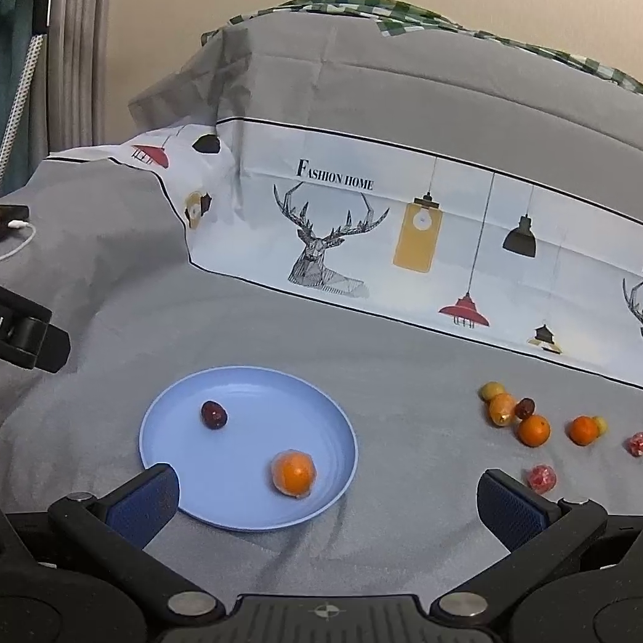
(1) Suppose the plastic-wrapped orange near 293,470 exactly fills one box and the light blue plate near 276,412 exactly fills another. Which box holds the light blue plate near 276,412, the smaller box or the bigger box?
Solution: the bigger box
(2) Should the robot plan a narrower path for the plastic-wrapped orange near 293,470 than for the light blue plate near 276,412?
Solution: yes
